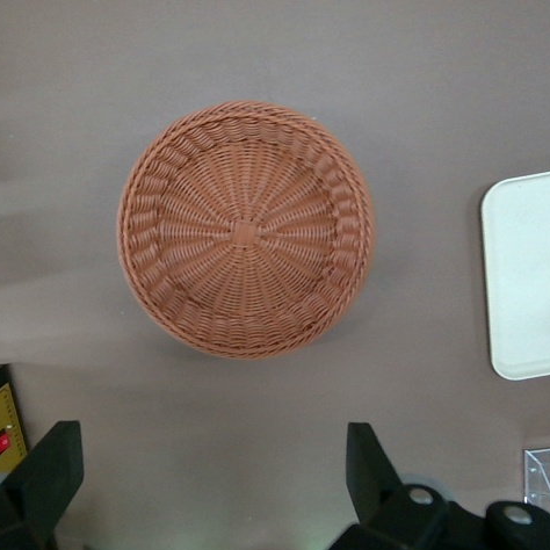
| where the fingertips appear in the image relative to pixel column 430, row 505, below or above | above |
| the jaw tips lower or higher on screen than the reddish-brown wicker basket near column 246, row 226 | lower |
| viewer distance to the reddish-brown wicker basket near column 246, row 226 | 22 in |
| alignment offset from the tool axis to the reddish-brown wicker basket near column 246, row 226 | right 0 in and up 2 in |
